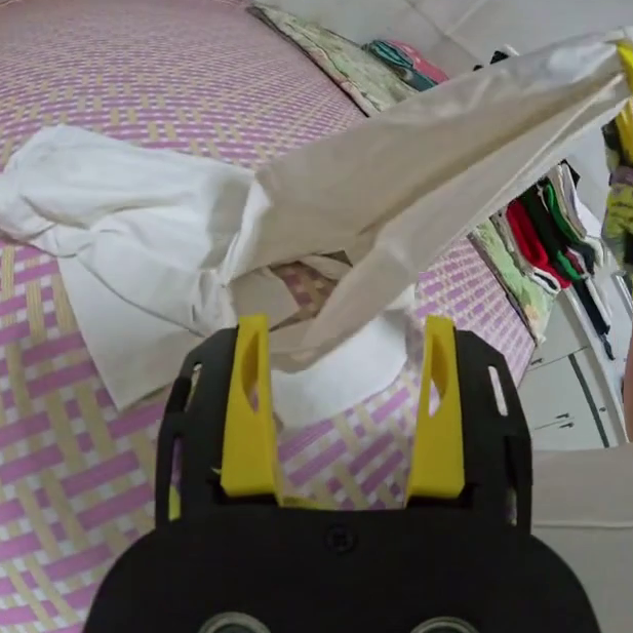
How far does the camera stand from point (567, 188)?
515 millimetres

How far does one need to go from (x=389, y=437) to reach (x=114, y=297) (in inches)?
10.82

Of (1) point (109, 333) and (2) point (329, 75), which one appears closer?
(1) point (109, 333)

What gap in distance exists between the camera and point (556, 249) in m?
0.552

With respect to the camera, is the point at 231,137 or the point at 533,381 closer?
the point at 231,137

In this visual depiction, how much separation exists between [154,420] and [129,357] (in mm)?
47

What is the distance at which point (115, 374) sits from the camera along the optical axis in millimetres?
174

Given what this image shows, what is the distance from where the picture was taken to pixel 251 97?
494 millimetres

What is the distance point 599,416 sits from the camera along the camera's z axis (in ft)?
3.609

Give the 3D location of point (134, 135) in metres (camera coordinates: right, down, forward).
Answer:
(-0.258, -0.242, 0.309)

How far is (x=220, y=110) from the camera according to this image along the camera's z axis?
16.52 inches

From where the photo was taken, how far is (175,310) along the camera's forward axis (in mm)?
216

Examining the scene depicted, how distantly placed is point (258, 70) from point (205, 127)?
1.334 feet

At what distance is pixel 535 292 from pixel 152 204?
2.803 feet

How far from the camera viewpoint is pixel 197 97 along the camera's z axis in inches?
16.13

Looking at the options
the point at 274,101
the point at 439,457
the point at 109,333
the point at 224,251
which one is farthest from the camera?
the point at 274,101

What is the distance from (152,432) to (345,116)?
2.691 feet

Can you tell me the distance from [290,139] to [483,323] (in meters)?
0.510

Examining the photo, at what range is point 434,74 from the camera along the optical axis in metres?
1.441

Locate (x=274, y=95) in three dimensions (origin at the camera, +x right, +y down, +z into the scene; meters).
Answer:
(-0.112, -0.498, 0.544)

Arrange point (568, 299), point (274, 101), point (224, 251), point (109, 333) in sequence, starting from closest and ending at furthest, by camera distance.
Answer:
point (109, 333), point (224, 251), point (274, 101), point (568, 299)

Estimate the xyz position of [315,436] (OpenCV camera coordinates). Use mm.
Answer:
(-3, 102, 235)

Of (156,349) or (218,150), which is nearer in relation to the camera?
(156,349)
